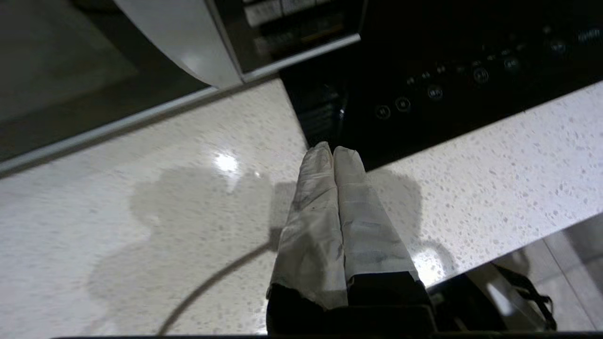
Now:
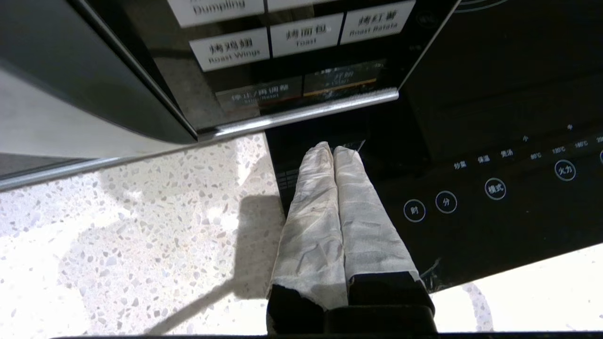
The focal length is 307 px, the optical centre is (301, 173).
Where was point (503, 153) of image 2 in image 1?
[438, 69]
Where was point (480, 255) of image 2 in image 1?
[428, 134]
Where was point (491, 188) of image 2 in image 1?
[432, 92]
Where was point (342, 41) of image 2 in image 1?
[317, 1]
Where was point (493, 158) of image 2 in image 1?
[432, 73]
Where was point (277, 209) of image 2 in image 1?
[294, 124]
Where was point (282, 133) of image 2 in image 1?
[292, 76]
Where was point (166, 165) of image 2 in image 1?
[220, 106]
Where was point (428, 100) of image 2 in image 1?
[385, 43]
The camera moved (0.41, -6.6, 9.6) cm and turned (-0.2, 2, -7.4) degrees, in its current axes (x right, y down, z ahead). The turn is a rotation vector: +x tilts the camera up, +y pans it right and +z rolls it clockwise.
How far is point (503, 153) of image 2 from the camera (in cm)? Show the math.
In image 1: (438, 69)
Lens distortion: small
With the camera's turn undone = (438, 69) rotated by (0.2, -2, 7.4) degrees = (438, 87)
Disparity in y = 87 - 153 = -66 px
Pixels from centre = 87 - 173 = -86 px
Depth = (focal length × move down - pixels from centre × move ahead) / disparity = (307 × (-6.6) - (-86) × 9.6) / (-66) = (-2026.2 - (-825.6)) / (-66) = -1200.6 / (-66) = 18.2 cm
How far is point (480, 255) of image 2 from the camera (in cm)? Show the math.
In image 1: (428, 134)
Lens distortion: small
With the camera's turn undone = (428, 134) rotated by (0.2, -2, 7.4) degrees = (420, 149)
Disparity in y = 149 - 255 = -106 px
Pixels from centre = 149 - 173 = -24 px
Depth = (focal length × move down - pixels from centre × move ahead) / disparity = (307 × (-6.6) - (-24) × 9.6) / (-106) = (-2026.2 - (-230.4)) / (-106) = -1795.8 / (-106) = 16.9 cm
